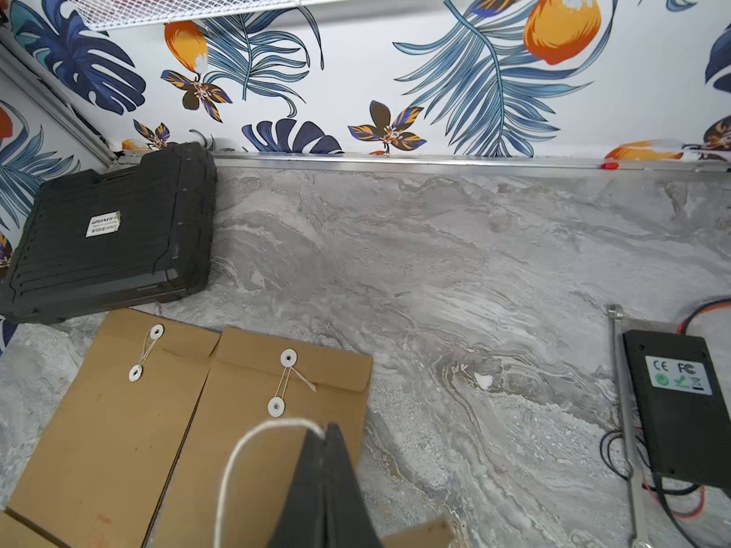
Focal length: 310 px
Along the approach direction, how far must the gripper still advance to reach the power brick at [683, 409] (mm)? 166
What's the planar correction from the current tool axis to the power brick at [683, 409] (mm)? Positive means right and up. +373, -179
